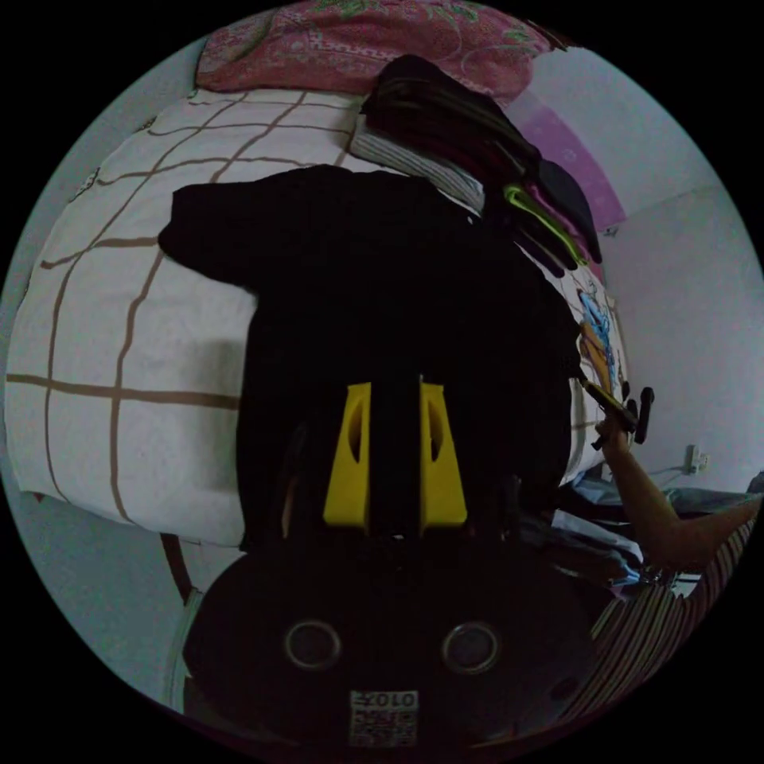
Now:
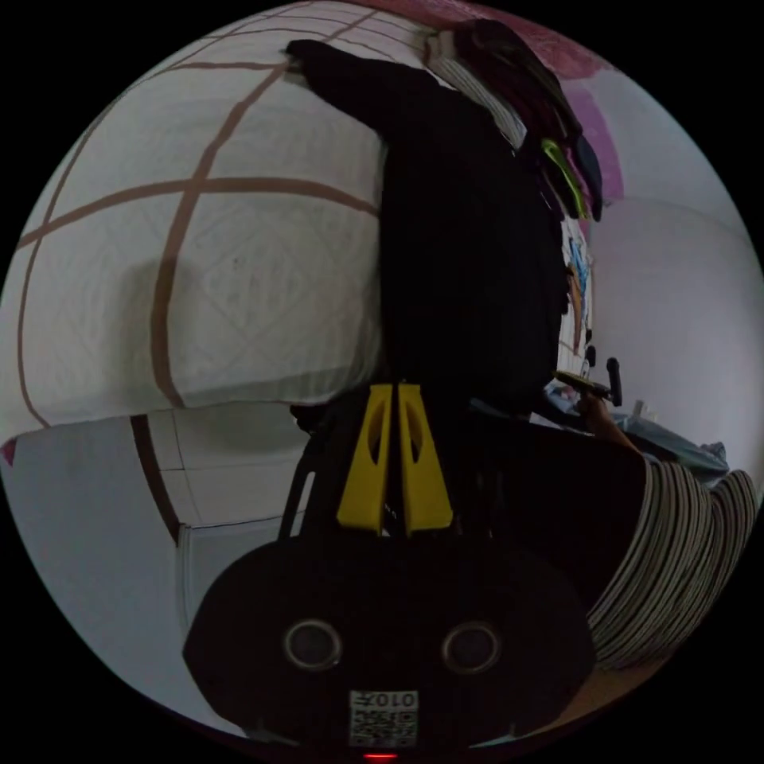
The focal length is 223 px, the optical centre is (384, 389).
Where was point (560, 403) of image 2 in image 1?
[590, 493]
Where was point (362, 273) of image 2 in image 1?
[223, 460]
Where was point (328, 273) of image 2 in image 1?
[197, 463]
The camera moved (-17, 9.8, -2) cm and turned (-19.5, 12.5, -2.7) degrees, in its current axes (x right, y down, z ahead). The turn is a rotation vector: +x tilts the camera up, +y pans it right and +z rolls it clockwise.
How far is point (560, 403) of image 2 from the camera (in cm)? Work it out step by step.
Match in image 1: (590, 493)
Lens distortion: too large to triangulate
Depth ≈ 69.4 cm
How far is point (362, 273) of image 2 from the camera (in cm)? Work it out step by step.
Match in image 1: (223, 460)
Lens distortion: too large to triangulate
Depth ≈ 16.7 cm
